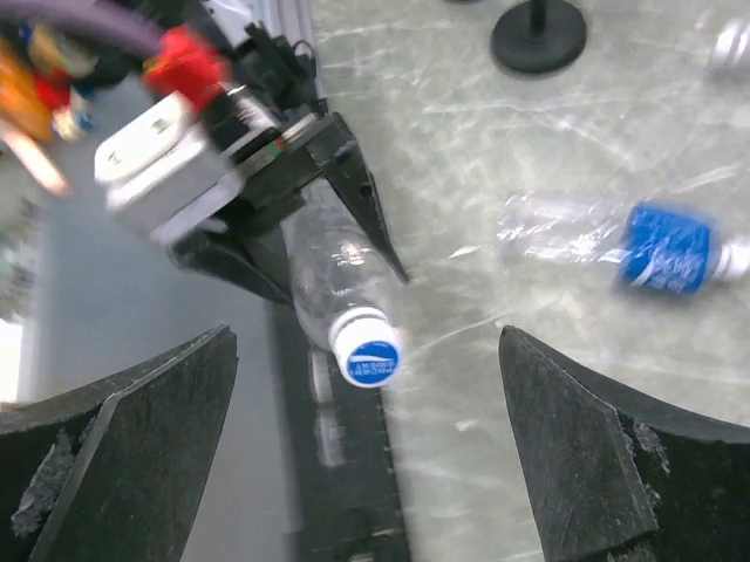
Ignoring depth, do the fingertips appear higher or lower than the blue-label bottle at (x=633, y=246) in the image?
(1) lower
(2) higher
1
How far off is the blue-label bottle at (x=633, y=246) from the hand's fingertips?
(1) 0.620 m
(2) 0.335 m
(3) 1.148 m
2
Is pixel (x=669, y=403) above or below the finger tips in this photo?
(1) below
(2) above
1
